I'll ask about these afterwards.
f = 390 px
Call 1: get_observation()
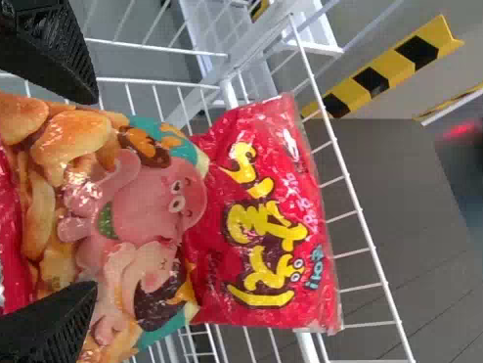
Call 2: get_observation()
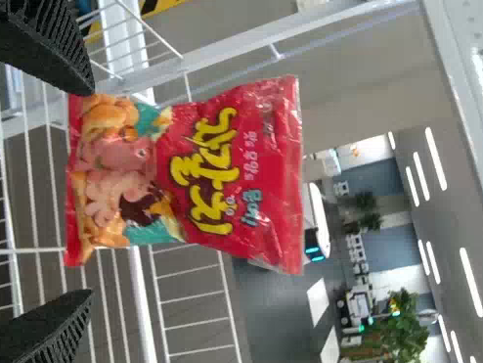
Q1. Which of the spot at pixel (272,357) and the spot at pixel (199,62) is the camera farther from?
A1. The spot at pixel (272,357)

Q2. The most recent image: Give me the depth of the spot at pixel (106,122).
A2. 1.1 ft

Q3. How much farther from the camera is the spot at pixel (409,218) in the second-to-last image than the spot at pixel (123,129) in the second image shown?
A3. 1.5 ft

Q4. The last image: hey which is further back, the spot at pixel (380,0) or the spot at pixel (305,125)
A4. The spot at pixel (305,125)

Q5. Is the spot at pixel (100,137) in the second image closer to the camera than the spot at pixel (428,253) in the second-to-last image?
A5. Yes

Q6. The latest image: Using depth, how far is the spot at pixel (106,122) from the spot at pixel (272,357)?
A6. 12.4 ft

